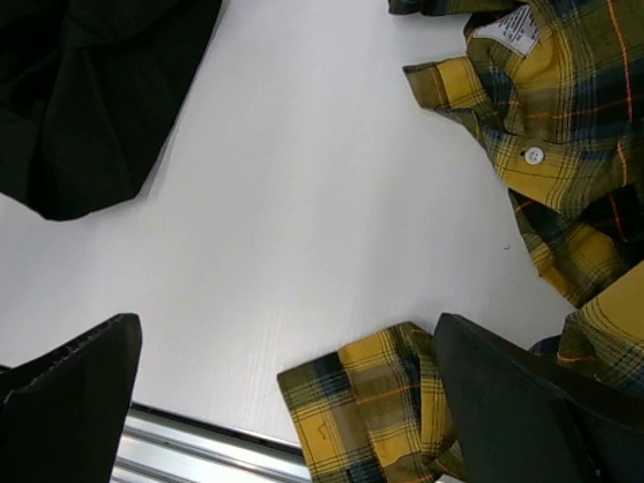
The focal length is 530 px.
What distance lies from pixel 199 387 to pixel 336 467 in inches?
5.66

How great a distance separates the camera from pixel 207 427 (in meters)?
0.467

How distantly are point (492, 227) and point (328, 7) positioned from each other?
0.868 feet

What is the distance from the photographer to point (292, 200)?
48.5 cm

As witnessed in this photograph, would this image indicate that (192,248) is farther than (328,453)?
Yes

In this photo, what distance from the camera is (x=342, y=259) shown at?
461 mm

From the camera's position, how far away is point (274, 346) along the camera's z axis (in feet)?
1.517

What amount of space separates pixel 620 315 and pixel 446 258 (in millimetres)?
202

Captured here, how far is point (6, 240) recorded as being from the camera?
1.886 feet

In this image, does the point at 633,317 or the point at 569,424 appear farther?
the point at 633,317

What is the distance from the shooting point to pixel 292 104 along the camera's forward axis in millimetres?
504

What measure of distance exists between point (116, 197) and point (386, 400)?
31.4 centimetres

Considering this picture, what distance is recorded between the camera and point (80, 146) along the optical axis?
0.467 m

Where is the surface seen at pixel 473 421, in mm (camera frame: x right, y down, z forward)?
(34, 41, 121)

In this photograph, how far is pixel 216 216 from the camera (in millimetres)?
504

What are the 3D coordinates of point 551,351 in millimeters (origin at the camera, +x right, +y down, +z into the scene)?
(126, 61, 297)

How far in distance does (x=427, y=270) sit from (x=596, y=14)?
0.708ft

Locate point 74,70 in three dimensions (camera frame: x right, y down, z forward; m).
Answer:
(-0.221, -0.153, 0.460)

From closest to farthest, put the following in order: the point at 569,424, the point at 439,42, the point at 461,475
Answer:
the point at 569,424
the point at 461,475
the point at 439,42

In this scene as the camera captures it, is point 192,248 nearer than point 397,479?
No

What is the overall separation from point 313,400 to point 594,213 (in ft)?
0.833

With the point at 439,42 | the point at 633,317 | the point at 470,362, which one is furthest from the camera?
the point at 439,42

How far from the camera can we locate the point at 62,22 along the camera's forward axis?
473 mm
